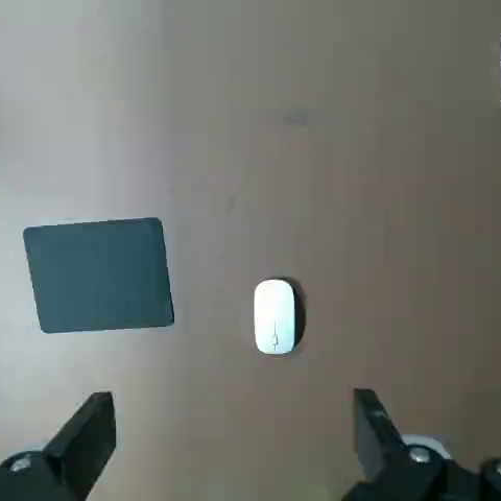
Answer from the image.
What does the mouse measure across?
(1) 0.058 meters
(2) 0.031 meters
(1)
